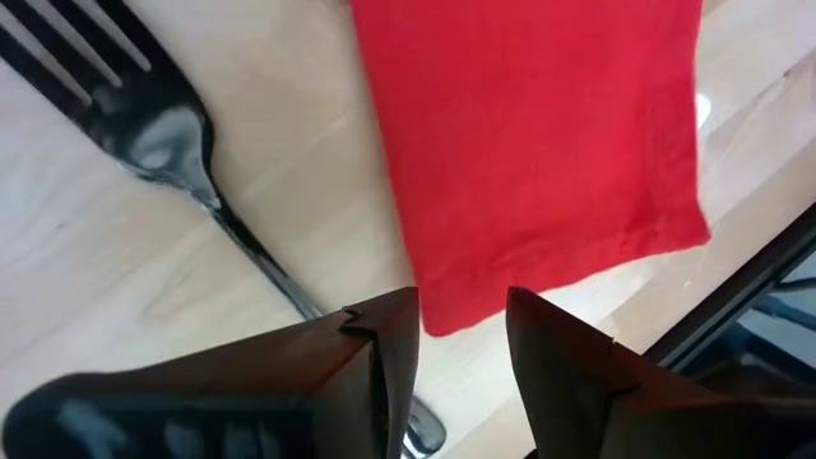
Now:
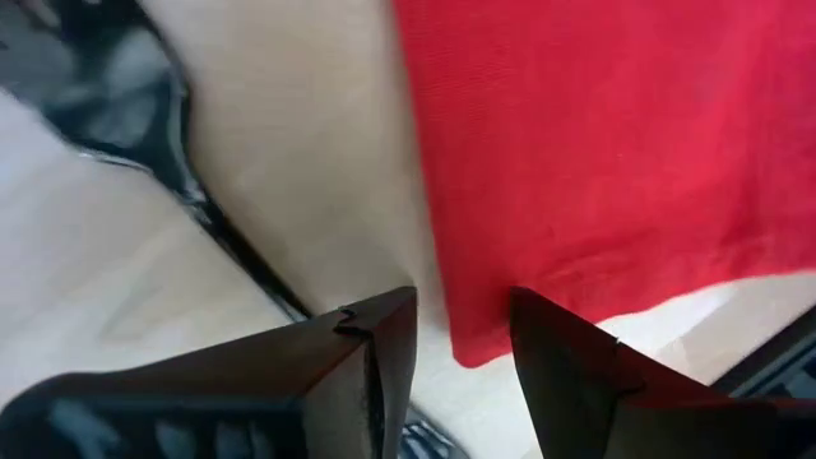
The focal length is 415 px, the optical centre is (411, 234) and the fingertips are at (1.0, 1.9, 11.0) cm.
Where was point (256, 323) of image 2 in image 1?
[262, 305]
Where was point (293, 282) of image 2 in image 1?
[293, 271]
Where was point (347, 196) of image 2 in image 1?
[332, 202]
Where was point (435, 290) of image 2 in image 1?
[405, 271]
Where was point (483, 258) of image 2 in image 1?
[442, 248]
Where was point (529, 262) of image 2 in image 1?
[478, 249]
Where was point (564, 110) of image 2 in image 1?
[495, 132]
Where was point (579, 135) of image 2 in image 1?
[509, 151]
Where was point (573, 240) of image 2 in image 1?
[512, 231]
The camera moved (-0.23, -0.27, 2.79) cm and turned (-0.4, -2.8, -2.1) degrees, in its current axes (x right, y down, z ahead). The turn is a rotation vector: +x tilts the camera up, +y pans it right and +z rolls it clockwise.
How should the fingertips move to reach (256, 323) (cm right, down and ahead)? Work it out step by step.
In image 1: (262, 305)
Lens distortion: small
Without the rotation = (262, 305) rotated by (0.4, 2.8, 2.1) degrees = (282, 296)
Shift in y = 296 - 323 = -27 px
Pixels from centre = 296 - 234 = 62 px
Depth = (focal length · move down - pixels from centre · move ahead) / shift = (415 · (-0.27) - 62 · 2.79) / (-27) = (-112.05 - 172.98) / (-27) = -285.03 / (-27) = 10.6 cm
Right of the camera = (x - centre x) · depth / focal length = (256 - 411) · 10.6 / 415 = -4.0 cm
Down from the camera = (y - centre y) · depth / focal length = (323 - 234) · 10.6 / 415 = 2.3 cm
Offset = (right, down, depth) - fingertips = (-4.0, 2.3, 10.6) - (1.0, 1.9, 11.0) = (-5.0, 0.4, -0.4) cm
Is that point where the fingertips would close? maybe
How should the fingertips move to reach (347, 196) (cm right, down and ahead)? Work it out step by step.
In image 1: (332, 202)
Lens distortion: small
Without the rotation = (332, 202) rotated by (0.4, 2.8, 2.1) degrees = (354, 197)
Shift in x = 354 - 347 = 7 px, too small to triangulate
Estimated depth ≈ 9.7 cm
Right of the camera = (x - centre x) · depth / focal length = (347 - 411) · 9.7 / 415 = -1.5 cm
Down from the camera = (y - centre y) · depth / focal length = (196 - 234) · 9.7 / 415 = -0.9 cm
Offset = (right, down, depth) - fingertips = (-1.5, -0.9, 9.7) - (1.0, 1.9, 11.0) = (-2.5, -2.8, -1.3) cm
Is that point where the fingertips would close? no
